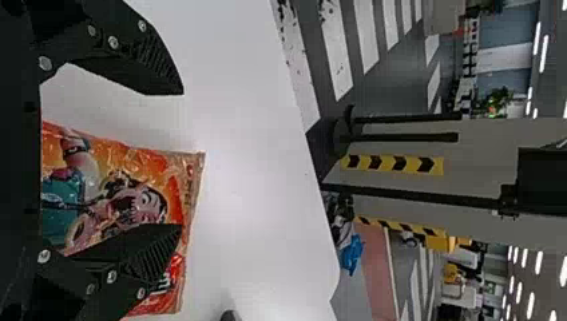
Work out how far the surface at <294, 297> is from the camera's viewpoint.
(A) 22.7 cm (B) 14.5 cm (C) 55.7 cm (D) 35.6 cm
C
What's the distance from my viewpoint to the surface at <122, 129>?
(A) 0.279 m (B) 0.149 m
A
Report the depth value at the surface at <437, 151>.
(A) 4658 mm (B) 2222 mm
B
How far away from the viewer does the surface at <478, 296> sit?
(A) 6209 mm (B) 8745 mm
B
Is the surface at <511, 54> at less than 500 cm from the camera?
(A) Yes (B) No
B
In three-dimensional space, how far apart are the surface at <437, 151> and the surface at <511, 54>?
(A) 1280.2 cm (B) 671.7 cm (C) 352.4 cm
A
